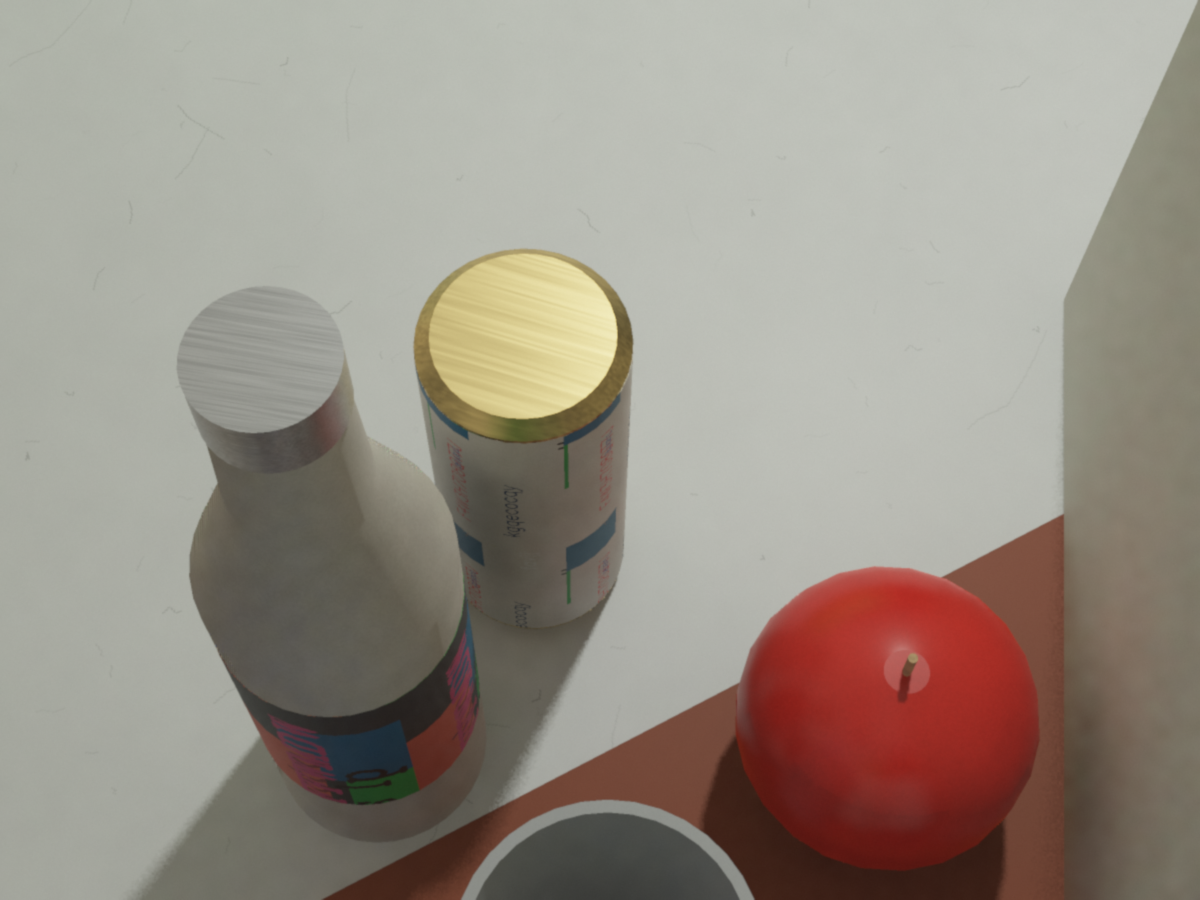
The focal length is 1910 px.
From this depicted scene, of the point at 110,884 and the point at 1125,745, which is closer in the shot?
the point at 1125,745

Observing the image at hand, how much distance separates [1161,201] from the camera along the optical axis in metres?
0.500

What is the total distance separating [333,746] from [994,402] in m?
0.252

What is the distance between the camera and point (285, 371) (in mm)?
343

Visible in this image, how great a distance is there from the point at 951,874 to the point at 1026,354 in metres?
0.170

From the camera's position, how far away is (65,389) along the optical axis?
0.601 meters

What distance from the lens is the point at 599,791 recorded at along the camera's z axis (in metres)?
0.545

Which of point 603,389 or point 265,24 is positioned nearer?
point 603,389

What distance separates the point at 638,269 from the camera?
2.038ft

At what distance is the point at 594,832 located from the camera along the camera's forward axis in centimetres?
45.8

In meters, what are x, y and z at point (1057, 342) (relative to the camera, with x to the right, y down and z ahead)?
(0.146, -0.034, 0.611)

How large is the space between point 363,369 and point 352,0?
14.6cm

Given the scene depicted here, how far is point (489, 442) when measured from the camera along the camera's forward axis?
0.452 metres

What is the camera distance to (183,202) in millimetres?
631

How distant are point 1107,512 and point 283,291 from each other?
269 millimetres

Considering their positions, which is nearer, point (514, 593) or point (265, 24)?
point (514, 593)

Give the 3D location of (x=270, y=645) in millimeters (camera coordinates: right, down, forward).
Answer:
(-70, 42, 408)
